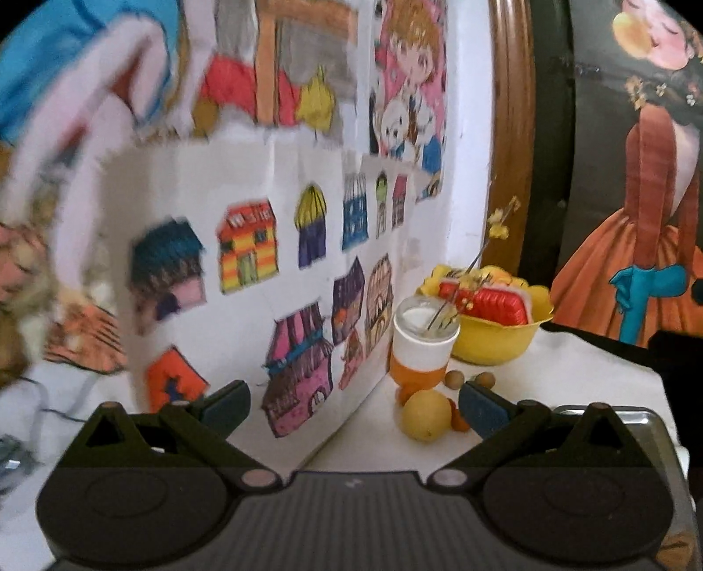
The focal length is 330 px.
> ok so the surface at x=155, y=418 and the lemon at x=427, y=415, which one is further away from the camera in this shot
the lemon at x=427, y=415
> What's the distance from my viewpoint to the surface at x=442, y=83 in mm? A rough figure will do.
~387mm
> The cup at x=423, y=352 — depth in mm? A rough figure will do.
~377mm
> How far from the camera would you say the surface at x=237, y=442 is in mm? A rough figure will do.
~204mm
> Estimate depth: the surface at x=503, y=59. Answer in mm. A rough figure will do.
~408mm
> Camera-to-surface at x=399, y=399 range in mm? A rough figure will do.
~402mm
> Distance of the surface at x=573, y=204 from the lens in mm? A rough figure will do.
~624mm
